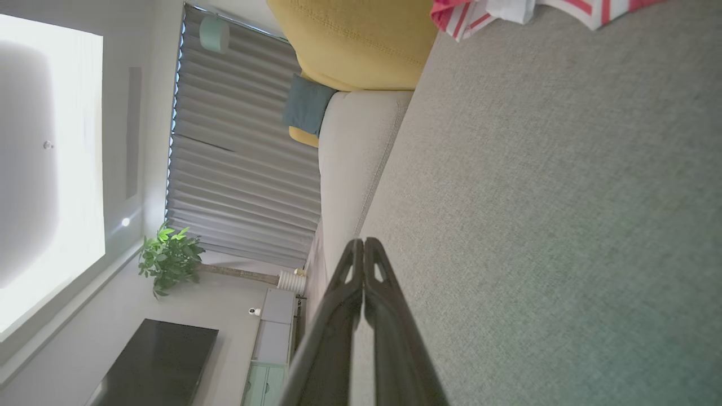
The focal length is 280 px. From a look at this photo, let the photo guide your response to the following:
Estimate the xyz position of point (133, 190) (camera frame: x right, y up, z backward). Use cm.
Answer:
(-301.1, 46.7, -359.2)

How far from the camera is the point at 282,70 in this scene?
3320 millimetres

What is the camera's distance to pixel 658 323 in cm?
9.5

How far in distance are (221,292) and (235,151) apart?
181.8cm

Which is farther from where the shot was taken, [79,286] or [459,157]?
[79,286]

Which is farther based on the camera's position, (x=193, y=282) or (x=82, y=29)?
(x=193, y=282)

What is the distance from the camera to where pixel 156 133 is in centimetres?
342.1

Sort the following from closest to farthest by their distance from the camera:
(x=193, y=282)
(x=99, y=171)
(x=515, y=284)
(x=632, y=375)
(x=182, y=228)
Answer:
1. (x=632, y=375)
2. (x=515, y=284)
3. (x=99, y=171)
4. (x=193, y=282)
5. (x=182, y=228)

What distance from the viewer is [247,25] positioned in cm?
306.4

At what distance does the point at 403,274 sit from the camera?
0.856 feet

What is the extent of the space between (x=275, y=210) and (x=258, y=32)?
2.185 metres

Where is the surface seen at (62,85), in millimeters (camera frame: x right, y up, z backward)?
(-2559, 1196, -2225)

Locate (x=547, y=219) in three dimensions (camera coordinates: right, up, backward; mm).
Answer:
(95, 3, -140)

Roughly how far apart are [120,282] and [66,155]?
56.58 inches

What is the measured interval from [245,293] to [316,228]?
1.337m

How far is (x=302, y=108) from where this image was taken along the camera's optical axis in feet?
8.605

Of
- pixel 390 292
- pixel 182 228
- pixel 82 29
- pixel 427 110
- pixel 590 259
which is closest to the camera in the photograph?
pixel 390 292

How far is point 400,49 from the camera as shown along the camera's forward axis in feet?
1.601

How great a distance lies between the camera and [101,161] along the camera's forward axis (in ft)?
9.200

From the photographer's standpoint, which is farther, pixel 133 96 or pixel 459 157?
pixel 133 96

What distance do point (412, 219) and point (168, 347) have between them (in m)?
3.142

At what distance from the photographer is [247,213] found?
4.014 metres

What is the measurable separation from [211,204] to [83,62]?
1.971 meters
